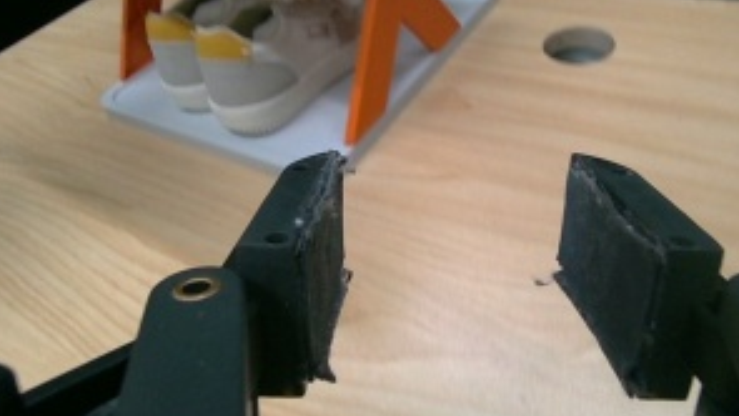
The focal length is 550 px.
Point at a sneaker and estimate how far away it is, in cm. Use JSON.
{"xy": [276, 56], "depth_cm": 33.6}
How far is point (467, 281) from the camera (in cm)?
26.4
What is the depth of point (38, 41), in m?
0.555
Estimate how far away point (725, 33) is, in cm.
36.8
